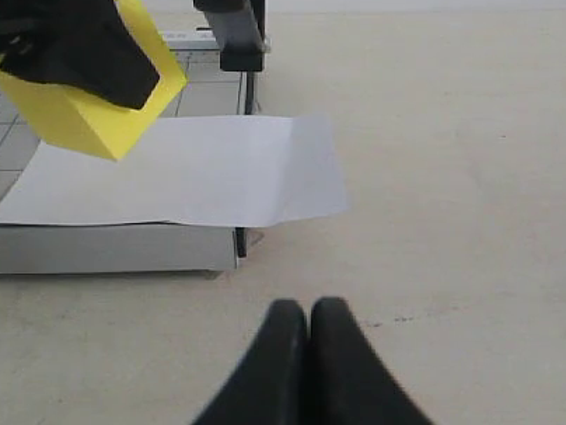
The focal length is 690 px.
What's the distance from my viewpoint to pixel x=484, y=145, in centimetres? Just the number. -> 47.9
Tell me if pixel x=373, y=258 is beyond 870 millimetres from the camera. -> no
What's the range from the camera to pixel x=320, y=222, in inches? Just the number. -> 16.6
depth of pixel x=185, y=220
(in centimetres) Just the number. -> 36.5
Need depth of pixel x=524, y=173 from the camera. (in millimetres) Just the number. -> 454
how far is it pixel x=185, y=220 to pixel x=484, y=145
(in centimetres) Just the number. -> 22.9
